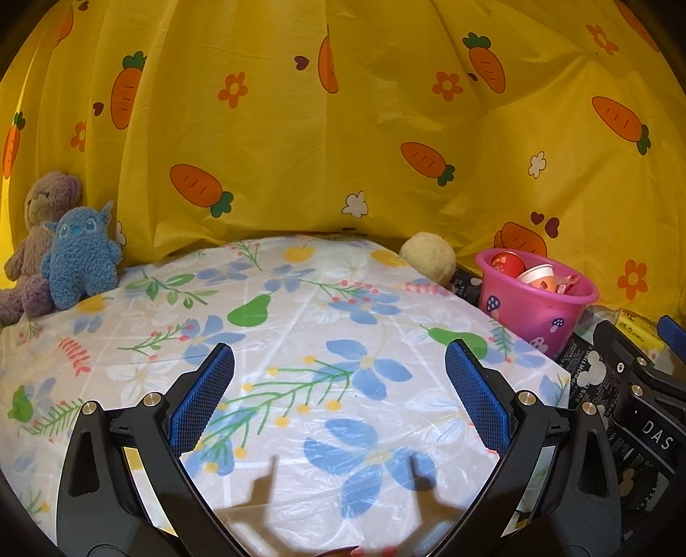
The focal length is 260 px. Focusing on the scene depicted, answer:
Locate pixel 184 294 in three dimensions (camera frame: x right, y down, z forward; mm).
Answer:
(-266, 37, 391)

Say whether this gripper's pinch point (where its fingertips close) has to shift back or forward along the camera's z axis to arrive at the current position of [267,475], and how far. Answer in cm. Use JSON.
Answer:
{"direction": "forward", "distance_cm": 2.0}

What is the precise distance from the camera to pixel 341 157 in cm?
48.6

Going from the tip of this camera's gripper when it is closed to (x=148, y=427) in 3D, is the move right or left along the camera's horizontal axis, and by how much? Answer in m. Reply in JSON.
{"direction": "left", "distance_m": 0.054}

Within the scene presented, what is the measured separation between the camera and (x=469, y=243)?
0.707 m

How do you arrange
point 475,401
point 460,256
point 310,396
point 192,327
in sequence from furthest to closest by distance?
point 460,256, point 192,327, point 310,396, point 475,401

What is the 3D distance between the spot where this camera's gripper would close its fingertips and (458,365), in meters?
0.061

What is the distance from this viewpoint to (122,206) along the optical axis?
14.78 inches

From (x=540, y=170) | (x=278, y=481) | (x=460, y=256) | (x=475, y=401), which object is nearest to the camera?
(x=475, y=401)

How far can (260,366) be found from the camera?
0.865 feet

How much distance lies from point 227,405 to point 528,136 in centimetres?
78.4

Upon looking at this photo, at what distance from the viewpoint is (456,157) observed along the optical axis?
2.021 feet

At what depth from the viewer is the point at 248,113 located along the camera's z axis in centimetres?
43.5

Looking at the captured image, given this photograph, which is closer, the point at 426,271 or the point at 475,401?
the point at 475,401

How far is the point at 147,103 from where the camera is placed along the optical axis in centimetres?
30.0

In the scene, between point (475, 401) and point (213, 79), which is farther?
point (213, 79)

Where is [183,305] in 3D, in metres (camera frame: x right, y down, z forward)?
(-0.250, 0.052, 0.364)

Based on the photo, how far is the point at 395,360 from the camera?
0.282m

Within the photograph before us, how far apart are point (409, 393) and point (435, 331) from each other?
0.389 ft

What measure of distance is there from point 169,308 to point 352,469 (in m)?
0.352

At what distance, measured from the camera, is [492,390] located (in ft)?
0.227

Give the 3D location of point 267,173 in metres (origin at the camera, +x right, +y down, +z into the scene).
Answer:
(-0.147, -0.202, 0.492)

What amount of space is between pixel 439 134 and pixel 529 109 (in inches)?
10.58

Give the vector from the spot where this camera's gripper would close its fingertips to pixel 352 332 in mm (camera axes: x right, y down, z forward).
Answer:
(17, 42, 200)

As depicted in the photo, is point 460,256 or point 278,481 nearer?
point 278,481

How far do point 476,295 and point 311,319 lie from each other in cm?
47.8

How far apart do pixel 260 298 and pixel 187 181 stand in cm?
33.1
